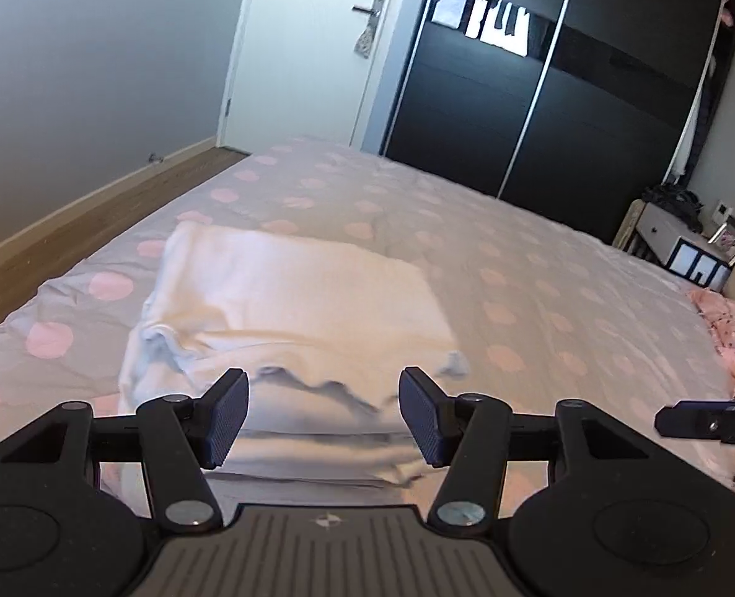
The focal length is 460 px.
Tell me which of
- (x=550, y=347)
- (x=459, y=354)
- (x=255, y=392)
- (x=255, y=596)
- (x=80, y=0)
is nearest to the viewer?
(x=255, y=596)

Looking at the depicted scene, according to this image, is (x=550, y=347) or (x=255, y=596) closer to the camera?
(x=255, y=596)

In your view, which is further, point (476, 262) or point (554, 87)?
point (554, 87)

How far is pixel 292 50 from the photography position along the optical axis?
2.289 m

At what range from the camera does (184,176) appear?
2.182 m

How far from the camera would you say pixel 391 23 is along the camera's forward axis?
2115 millimetres

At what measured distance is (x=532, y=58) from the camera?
2095 mm

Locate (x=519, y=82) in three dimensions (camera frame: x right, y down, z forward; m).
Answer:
(0.829, -1.128, 2.180)

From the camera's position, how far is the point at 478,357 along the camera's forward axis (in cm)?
80.9

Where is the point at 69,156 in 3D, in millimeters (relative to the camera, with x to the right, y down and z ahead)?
(-1146, -540, 1454)

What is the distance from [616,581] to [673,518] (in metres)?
0.018

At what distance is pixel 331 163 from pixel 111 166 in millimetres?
1065

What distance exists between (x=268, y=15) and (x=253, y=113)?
0.598 metres

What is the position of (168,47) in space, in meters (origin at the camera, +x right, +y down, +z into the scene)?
(-0.897, -1.151, 1.754)

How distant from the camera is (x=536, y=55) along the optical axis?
2.083m

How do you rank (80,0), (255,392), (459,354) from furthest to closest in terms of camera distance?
1. (80,0)
2. (459,354)
3. (255,392)

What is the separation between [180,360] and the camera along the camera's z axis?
1.053 feet

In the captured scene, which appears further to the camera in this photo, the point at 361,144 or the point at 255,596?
the point at 361,144

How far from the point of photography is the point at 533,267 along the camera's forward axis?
122.3 centimetres

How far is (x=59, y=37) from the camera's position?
1115 mm

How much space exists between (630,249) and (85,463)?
2.523m

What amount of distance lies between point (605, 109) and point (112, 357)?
2.527 meters

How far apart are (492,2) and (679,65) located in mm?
1117
